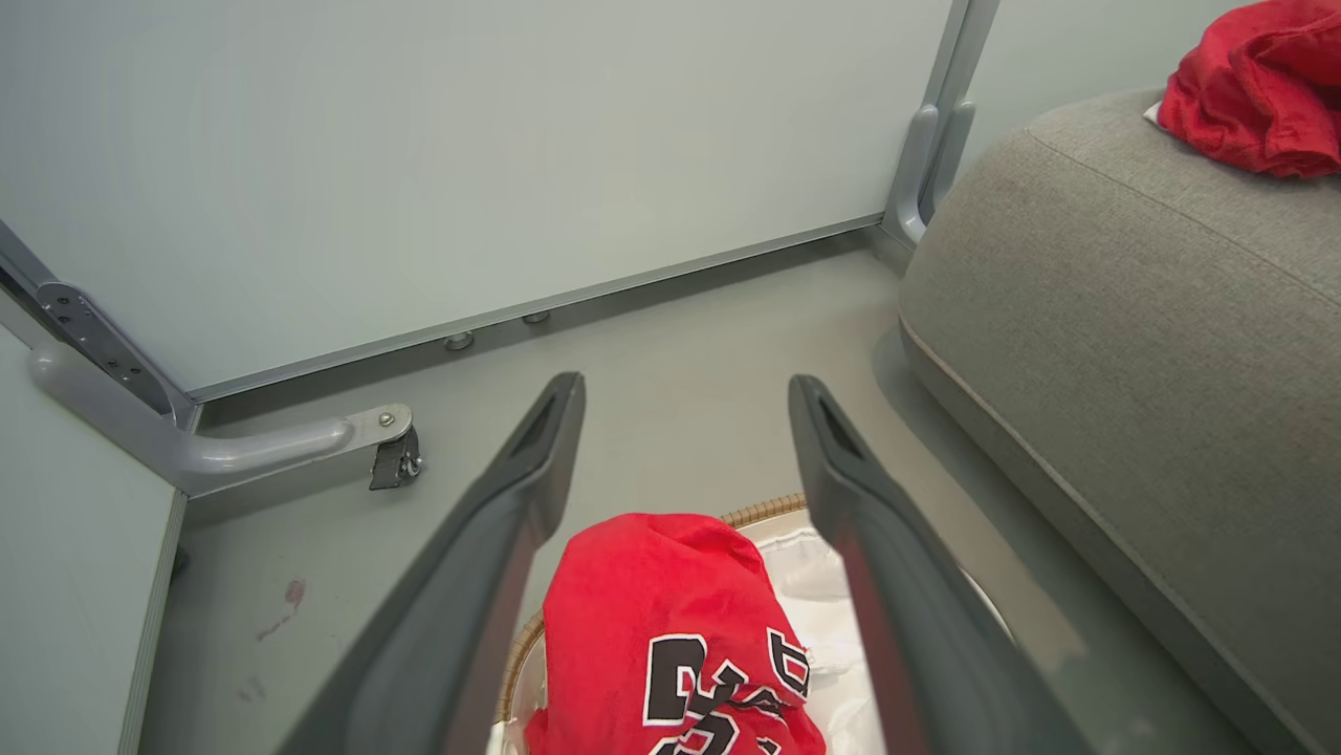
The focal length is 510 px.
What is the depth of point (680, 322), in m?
0.733
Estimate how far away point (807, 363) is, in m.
0.674
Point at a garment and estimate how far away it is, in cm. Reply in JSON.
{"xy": [677, 667], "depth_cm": 28.2}
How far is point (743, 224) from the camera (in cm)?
70.0
